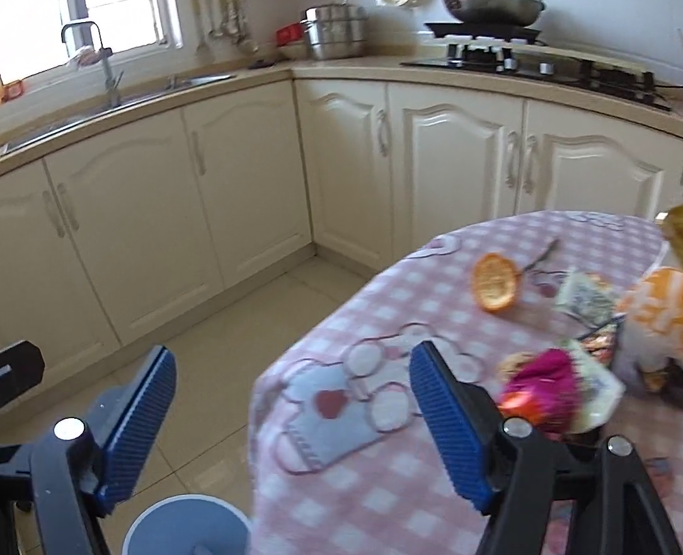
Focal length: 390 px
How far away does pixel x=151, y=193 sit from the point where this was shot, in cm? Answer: 100.0 cm.
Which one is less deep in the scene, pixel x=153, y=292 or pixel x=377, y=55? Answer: Pixel x=153, y=292.
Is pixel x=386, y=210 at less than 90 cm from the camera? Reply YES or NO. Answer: NO.
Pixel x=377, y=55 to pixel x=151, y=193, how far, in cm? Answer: 105.9 cm.
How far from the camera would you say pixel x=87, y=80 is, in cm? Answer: 111.4 cm.
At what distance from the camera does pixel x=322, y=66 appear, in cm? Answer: 112.1 cm.
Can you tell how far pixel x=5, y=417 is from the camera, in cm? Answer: 83.9 cm.
